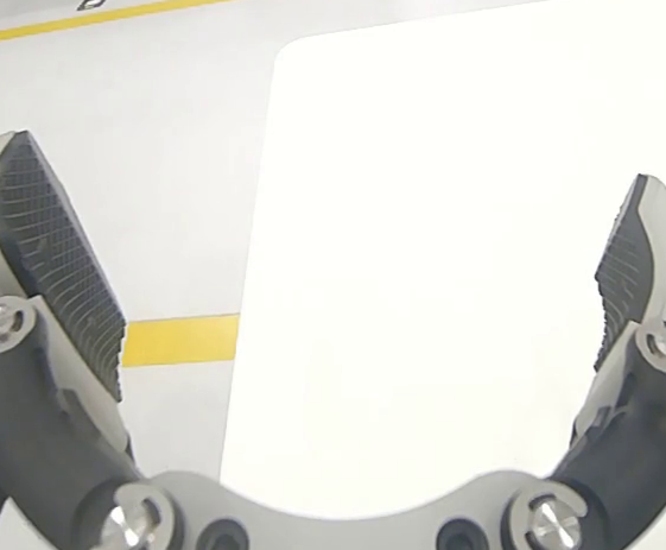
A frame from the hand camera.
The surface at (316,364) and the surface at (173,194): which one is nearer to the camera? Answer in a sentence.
Of the surface at (316,364) and the surface at (173,194), the shallower in depth is the surface at (316,364).
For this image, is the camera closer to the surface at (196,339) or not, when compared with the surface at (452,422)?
no
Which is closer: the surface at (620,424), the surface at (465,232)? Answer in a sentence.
Between the surface at (620,424) and the surface at (465,232), the one that comes first in depth is the surface at (620,424).
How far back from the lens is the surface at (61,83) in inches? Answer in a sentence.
The camera depth at the surface at (61,83) is 75.8 inches.
